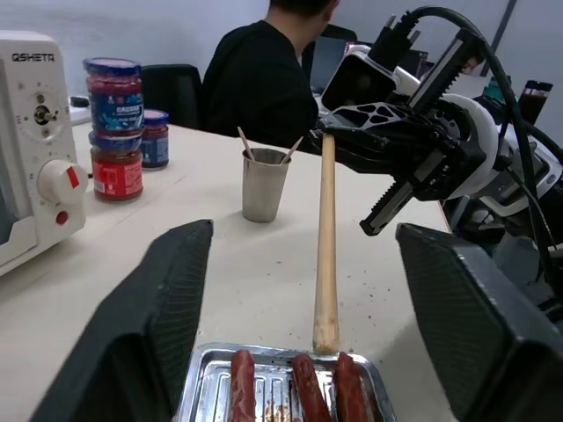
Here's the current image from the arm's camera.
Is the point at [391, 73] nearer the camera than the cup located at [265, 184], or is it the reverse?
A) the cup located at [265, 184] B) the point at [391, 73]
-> B) the point at [391, 73]
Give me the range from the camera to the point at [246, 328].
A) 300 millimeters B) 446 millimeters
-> A) 300 millimeters
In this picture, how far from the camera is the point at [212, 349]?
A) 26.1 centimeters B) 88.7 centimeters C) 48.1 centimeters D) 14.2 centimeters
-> A) 26.1 centimeters
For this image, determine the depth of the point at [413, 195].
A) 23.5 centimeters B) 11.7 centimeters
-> A) 23.5 centimeters
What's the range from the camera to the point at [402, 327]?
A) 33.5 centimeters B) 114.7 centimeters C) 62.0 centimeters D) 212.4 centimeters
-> A) 33.5 centimeters
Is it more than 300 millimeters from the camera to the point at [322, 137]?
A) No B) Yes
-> A) No
